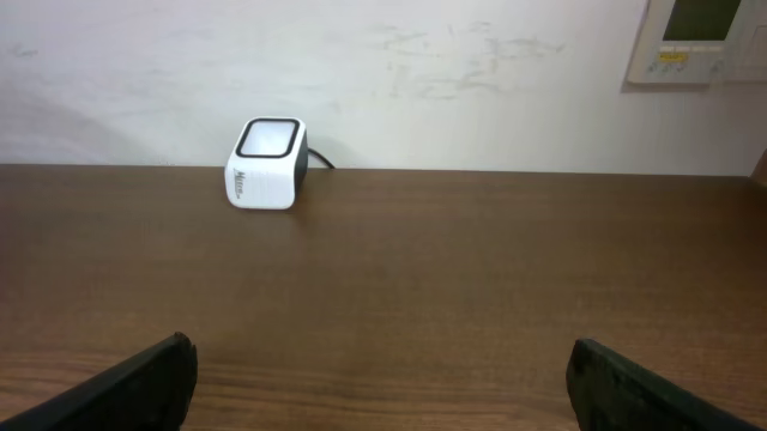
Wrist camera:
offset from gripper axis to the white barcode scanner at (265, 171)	left 146 mm and down 82 mm
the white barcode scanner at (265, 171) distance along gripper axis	392 mm
